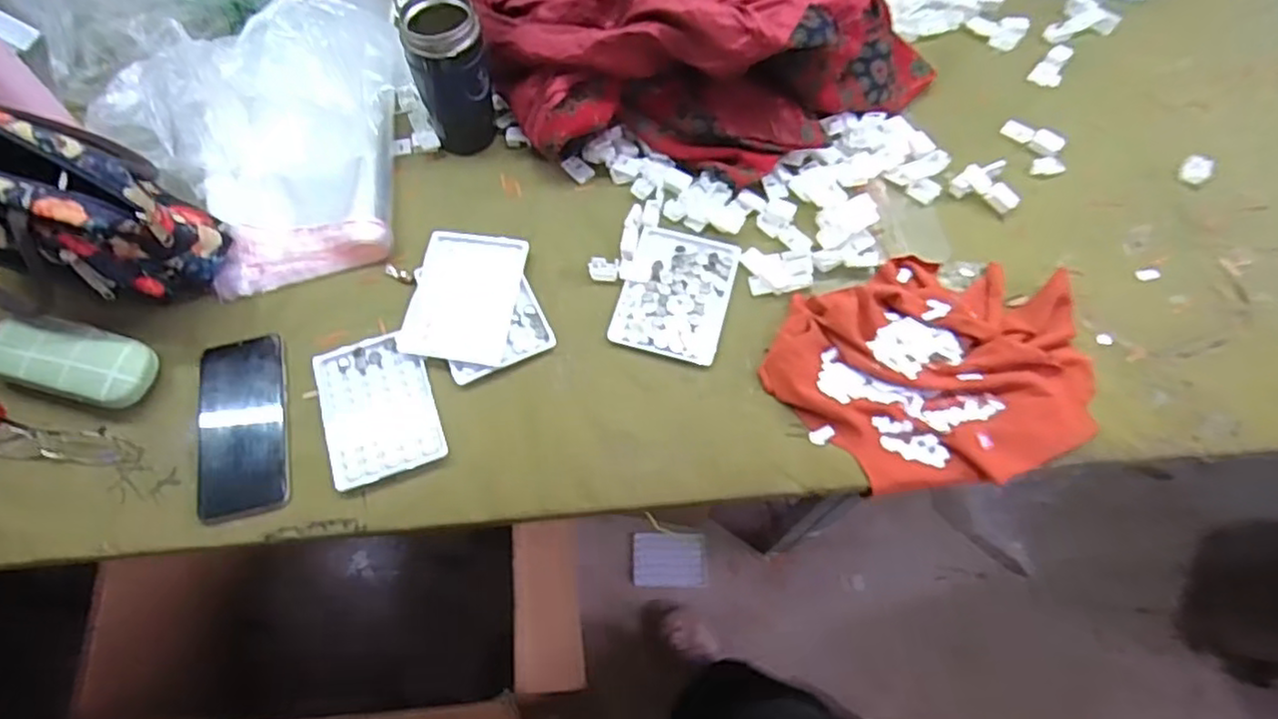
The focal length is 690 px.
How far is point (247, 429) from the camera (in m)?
0.592
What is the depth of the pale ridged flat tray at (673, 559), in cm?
125.0
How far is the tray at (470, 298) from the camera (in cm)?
63.8
